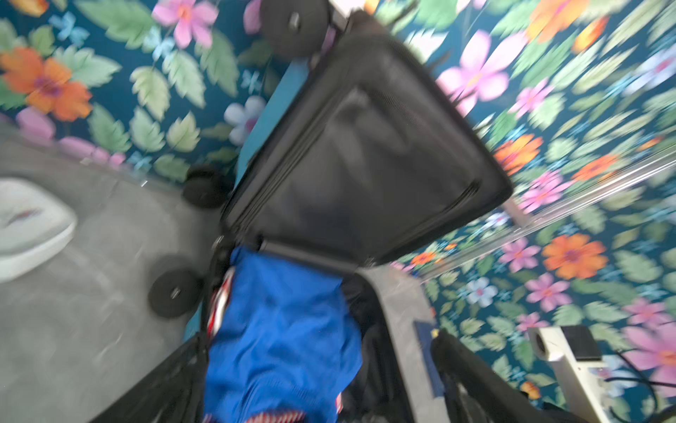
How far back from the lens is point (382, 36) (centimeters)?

19.7 cm from the camera.

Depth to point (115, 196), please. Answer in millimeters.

Depth: 374 mm.

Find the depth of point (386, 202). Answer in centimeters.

Somewhere near 37.7 cm.

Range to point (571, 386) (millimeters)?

217 mm or so.

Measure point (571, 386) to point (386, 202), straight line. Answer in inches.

Somewhere around 10.3 in.

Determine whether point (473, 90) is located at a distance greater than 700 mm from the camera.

no

